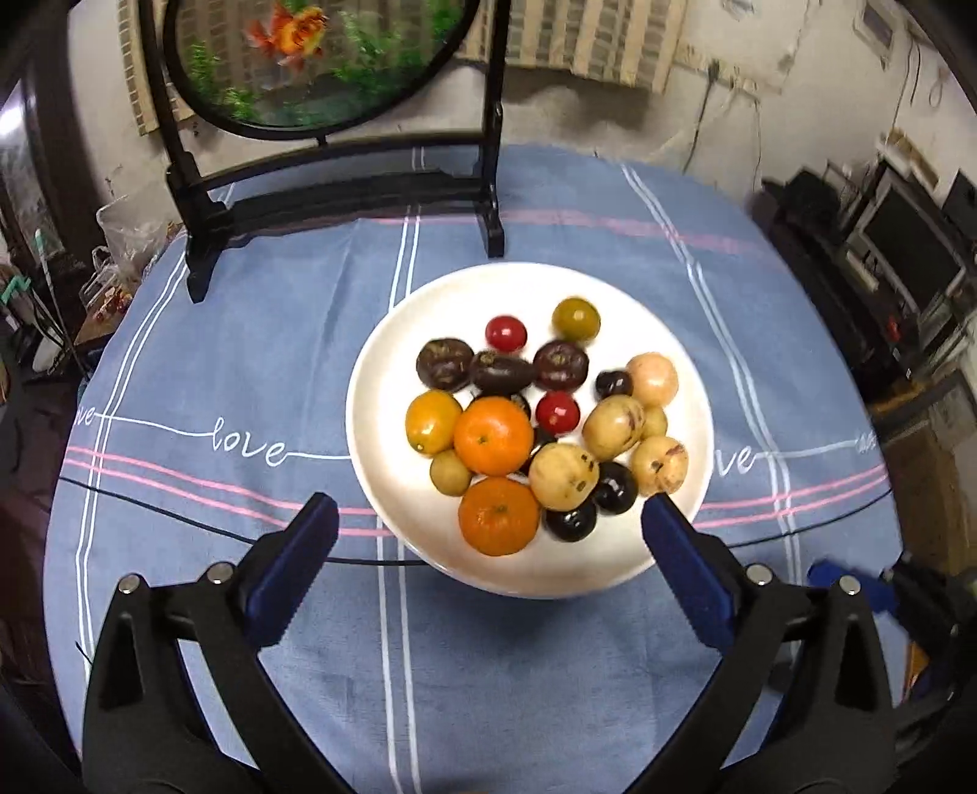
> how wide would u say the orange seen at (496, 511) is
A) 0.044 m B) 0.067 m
A)
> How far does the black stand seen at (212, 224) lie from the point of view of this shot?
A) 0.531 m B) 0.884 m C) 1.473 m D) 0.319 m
D)
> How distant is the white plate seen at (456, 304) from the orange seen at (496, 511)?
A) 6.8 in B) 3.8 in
A)
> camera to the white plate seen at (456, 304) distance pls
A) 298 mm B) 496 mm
A)
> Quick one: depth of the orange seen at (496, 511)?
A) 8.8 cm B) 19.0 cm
B)
